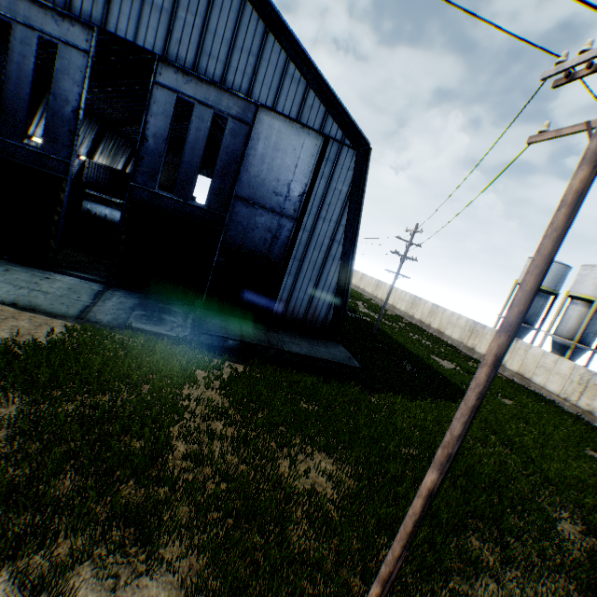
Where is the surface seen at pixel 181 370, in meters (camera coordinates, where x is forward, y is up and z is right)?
(10.29, -2.49, -4.04)

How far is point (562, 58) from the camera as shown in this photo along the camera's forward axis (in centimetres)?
434

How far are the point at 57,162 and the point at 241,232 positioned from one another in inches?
330

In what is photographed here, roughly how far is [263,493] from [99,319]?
9.90 meters

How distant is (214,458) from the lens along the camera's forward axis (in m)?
7.04

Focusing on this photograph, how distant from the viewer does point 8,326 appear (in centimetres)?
999

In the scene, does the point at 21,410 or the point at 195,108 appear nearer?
the point at 21,410

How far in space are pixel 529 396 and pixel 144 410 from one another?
27189 mm

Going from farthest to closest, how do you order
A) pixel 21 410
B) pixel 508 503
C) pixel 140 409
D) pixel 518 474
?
pixel 518 474, pixel 508 503, pixel 140 409, pixel 21 410

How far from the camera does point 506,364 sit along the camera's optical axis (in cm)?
2812

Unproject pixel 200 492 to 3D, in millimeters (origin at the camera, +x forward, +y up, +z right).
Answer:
(6516, -4225, -2148)

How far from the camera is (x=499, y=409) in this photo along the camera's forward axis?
1773cm

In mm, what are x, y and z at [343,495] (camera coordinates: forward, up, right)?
(7469, -4936, 1132)

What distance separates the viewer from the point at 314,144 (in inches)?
607

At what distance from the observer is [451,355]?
95.7ft

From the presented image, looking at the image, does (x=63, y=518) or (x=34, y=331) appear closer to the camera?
(x=63, y=518)

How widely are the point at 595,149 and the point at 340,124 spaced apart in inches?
545

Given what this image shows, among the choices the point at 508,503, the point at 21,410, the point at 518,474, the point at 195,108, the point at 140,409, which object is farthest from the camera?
the point at 195,108

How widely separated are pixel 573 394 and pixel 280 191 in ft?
86.8

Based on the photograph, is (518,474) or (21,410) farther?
(518,474)

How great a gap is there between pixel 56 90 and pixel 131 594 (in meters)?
17.1

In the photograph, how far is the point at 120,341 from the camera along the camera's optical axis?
10.7m

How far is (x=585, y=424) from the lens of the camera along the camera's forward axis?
2078 cm
